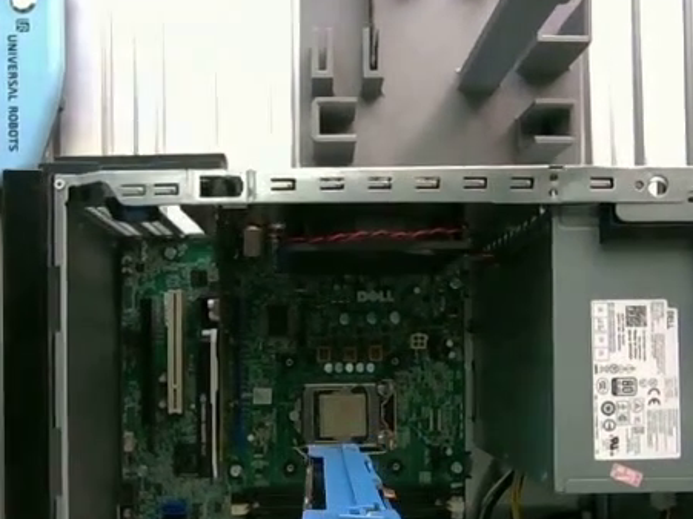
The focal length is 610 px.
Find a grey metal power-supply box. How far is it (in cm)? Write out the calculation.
Location: (600, 357)
Opposite edges: (599, 208), (599, 492)
Span in pixels = 492 − 208 = 284 px
Physical span ≈ 13.7 cm
Depth = focal length × physical span ÷ span in pixels = 610 × 13.7 ÷ 284 = 29.4 cm
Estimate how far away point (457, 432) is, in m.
0.43
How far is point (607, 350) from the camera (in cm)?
29.3
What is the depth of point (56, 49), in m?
0.41
